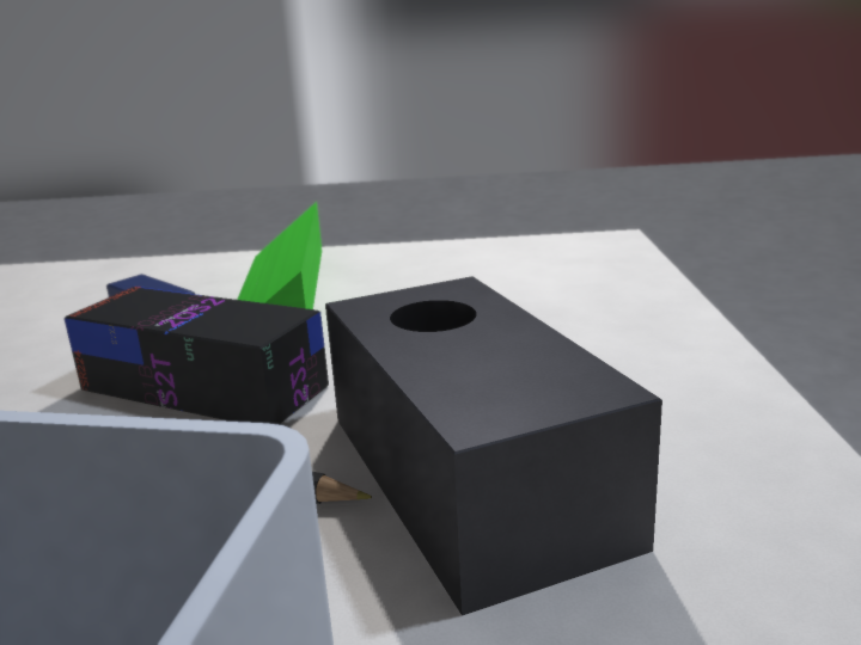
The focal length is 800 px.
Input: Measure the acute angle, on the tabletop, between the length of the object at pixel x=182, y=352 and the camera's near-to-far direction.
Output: 63°
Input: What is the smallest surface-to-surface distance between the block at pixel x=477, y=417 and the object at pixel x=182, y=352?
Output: 1.9 cm
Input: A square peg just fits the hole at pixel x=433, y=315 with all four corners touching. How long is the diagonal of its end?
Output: 3.0 cm
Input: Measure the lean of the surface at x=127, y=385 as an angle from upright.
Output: 0°
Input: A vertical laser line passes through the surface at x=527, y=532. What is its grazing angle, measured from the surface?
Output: 0°
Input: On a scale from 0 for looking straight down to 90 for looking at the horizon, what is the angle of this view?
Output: 68°
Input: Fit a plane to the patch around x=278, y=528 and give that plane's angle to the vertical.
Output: 0°
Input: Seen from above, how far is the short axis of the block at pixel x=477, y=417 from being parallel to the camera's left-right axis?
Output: 21°
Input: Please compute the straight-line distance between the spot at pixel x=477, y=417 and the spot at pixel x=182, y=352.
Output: 15.1 cm
